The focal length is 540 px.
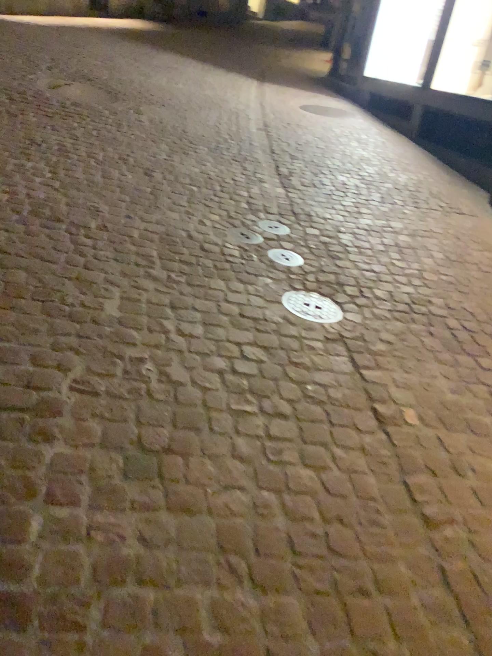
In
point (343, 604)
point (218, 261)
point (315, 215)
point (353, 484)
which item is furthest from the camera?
point (315, 215)

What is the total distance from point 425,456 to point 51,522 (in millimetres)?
1202

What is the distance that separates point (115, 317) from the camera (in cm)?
214

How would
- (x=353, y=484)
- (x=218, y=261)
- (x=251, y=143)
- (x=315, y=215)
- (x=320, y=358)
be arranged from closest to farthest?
(x=353, y=484) < (x=320, y=358) < (x=218, y=261) < (x=315, y=215) < (x=251, y=143)

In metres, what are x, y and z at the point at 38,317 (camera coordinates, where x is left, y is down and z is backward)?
(0.77, -0.01, -2.03)

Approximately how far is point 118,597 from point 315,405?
97cm

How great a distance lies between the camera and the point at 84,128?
4.12 metres

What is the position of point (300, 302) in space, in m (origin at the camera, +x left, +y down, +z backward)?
(-0.26, -0.09, -2.62)

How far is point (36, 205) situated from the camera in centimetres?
283

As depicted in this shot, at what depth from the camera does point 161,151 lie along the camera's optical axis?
13.4 feet

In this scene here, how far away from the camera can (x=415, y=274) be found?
3.18 meters

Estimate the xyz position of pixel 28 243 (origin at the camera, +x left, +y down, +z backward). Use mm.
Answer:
(991, -354, -2480)

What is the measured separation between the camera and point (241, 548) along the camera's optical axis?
1.40m

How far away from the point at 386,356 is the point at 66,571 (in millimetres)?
1565

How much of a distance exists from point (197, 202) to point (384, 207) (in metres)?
1.58

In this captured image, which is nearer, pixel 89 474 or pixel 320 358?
pixel 89 474

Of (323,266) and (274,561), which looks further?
(323,266)

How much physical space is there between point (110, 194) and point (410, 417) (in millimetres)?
2106

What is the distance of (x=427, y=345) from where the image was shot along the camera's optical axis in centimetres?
250

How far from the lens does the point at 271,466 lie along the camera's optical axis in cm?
166

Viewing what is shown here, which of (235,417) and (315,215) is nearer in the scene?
(235,417)

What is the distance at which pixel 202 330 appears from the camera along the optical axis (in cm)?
221

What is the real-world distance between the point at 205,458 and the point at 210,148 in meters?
3.40
